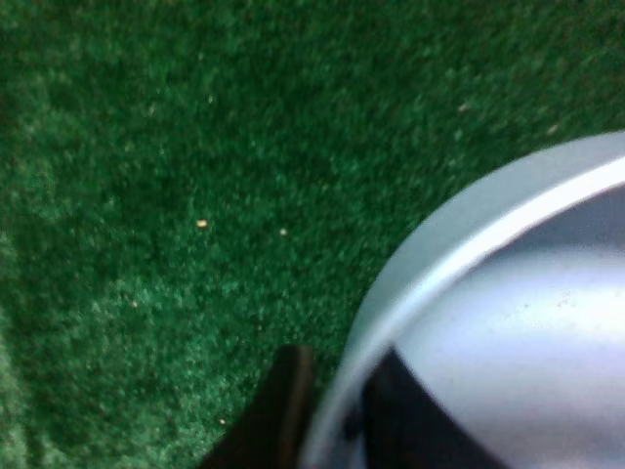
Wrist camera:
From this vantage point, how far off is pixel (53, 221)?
Depth: 5.5 inches.
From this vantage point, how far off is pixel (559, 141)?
Depth: 4.9 inches.
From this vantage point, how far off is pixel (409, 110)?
Depth: 5.0 inches.
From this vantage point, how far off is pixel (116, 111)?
Depth: 5.3 inches.
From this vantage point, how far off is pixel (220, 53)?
Depth: 5.1 inches.
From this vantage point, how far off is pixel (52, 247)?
Depth: 5.5 inches.
